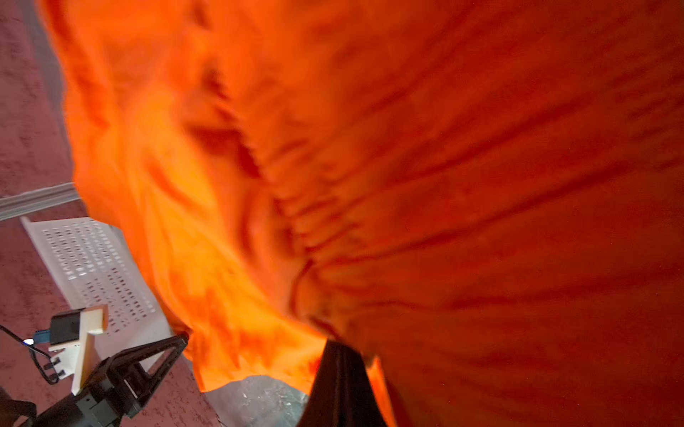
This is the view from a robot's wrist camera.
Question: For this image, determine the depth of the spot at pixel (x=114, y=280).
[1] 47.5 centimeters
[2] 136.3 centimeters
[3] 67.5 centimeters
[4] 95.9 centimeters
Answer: 1

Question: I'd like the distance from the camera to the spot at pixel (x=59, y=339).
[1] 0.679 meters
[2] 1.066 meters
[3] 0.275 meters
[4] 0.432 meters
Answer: 3

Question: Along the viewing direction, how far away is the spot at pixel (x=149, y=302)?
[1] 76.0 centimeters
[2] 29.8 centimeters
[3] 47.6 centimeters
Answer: 3

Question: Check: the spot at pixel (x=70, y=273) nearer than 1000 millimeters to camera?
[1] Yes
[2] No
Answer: 1

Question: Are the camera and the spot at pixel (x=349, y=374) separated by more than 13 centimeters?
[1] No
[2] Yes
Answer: 1

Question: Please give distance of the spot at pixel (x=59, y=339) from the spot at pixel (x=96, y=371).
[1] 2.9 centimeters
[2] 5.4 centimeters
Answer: 2

